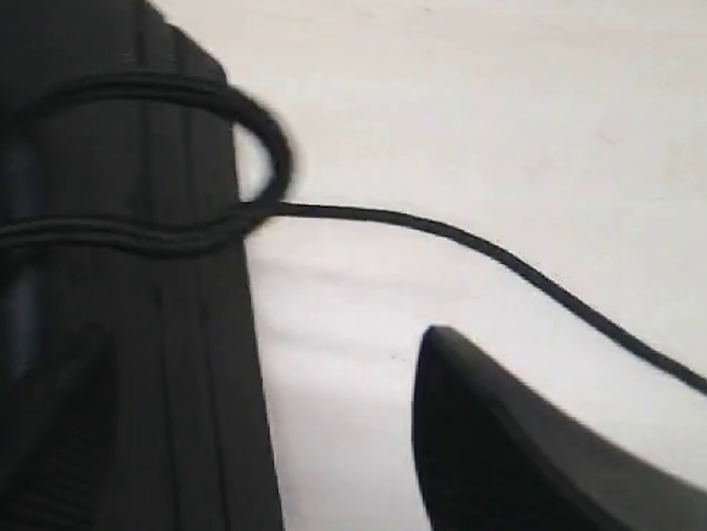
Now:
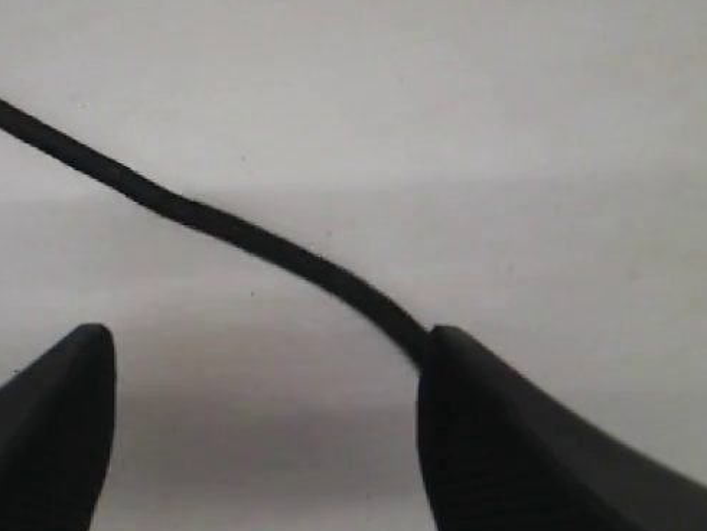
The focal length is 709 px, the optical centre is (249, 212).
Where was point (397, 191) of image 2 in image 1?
out of view
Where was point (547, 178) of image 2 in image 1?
out of view
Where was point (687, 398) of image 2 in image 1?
out of view
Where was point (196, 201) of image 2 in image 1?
[671, 354]
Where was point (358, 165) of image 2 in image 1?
out of view
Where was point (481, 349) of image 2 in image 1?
on the gripper
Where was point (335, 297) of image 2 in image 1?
out of view
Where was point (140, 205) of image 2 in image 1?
[639, 350]
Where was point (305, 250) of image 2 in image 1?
out of view
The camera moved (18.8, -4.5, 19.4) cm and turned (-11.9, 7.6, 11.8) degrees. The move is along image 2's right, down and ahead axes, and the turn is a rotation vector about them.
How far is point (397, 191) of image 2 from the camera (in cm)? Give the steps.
Same point in image 1: out of view, so can't triangulate
Depth ≈ 21.9 cm
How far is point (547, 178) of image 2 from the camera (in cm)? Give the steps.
Same point in image 1: out of view, so can't triangulate
Depth ≈ 22.3 cm
